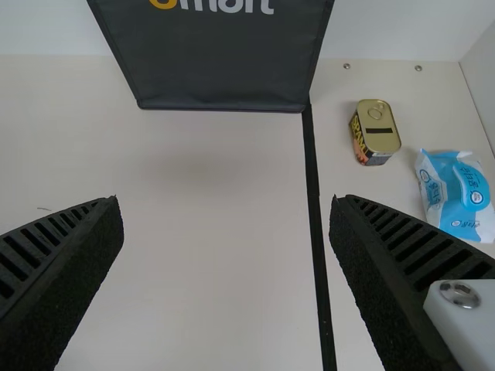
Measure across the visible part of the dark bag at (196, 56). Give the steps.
Real size ≈ 29.7 cm
Edge pixels: (114, 56), (318, 56)
Size in the image = 318 − 114 = 204 px
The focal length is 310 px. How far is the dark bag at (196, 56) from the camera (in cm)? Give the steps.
Distance from the camera = focal length × real size ÷ size in the image = 310 × 29.7 ÷ 204 = 45.1 cm
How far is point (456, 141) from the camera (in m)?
0.521
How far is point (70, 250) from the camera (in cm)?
8.1
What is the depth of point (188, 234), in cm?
44.5
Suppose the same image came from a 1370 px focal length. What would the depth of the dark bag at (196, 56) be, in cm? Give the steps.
Distance from the camera = focal length × real size ÷ size in the image = 1370 × 29.7 ÷ 204 = 199.5 cm
